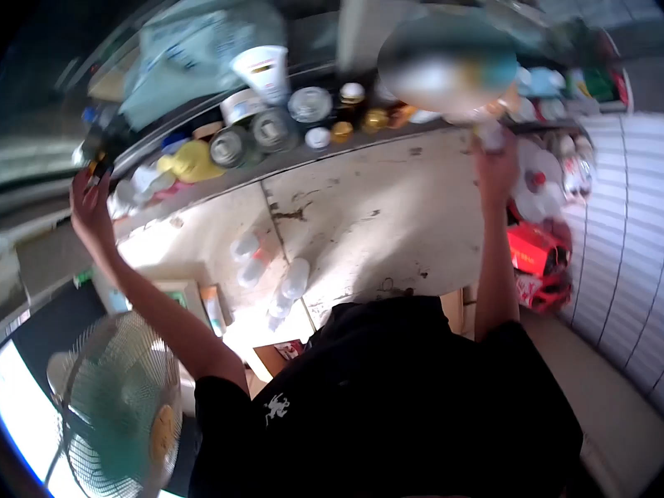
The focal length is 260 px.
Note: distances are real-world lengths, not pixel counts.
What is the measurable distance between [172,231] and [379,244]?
488 mm

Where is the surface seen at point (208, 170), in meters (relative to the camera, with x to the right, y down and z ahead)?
(-0.188, -0.115, 0.340)

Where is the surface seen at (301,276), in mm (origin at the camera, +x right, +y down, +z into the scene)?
(-59, 53, 493)

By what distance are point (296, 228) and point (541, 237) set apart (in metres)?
1.243

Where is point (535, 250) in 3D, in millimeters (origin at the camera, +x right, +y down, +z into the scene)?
(992, 17, 960)

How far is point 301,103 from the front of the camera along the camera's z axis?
0.261m

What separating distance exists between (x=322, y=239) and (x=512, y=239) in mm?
1152

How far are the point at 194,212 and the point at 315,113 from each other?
1.271 feet

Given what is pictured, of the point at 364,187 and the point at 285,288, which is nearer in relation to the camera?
the point at 285,288

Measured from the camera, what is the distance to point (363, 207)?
0.520 m

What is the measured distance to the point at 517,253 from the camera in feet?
3.407

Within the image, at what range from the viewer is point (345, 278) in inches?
22.31

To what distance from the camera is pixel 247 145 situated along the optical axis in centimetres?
32.2

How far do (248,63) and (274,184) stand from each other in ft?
0.986

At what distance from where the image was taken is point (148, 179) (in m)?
0.271

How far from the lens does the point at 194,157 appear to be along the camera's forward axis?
305 millimetres

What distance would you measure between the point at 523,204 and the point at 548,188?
125mm

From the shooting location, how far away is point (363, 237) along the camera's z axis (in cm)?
53.8

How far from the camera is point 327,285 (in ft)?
1.871
